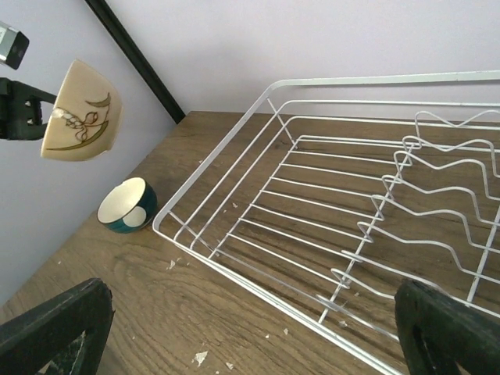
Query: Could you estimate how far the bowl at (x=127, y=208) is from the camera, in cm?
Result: 58.9 centimeters
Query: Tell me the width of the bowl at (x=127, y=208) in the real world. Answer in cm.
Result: 10.7 centimeters
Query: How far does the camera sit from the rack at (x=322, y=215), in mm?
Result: 424 millimeters
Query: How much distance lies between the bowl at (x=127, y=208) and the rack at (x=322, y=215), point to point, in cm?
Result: 37.5 centimeters
